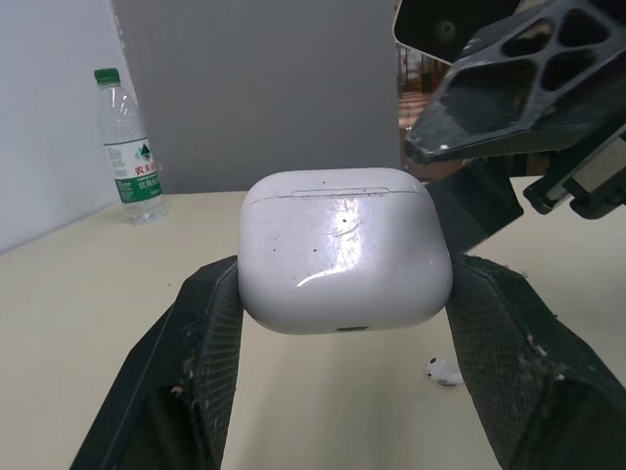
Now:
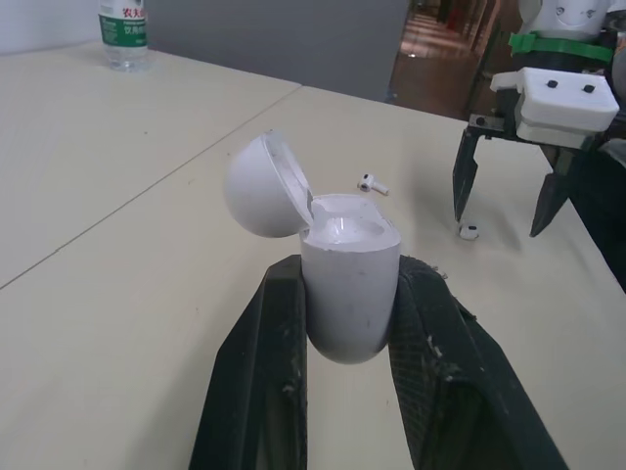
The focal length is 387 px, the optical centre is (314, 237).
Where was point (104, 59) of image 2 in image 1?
[124, 216]
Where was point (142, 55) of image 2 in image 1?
[159, 203]
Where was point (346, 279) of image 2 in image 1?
moved
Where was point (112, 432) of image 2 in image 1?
out of view
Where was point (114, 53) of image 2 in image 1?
[133, 209]
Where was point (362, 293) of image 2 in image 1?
moved
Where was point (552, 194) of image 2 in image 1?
out of view
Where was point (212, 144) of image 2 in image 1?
hidden
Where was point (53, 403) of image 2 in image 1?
out of view
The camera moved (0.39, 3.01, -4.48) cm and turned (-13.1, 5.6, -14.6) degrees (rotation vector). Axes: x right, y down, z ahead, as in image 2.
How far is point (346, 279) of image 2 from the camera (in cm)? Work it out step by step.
Same point in image 1: it moved, so can't triangulate
Estimated depth ≈ 7.2 cm
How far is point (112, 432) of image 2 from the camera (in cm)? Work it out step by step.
Same point in image 1: out of view, so can't triangulate
Estimated depth ≈ 16.7 cm
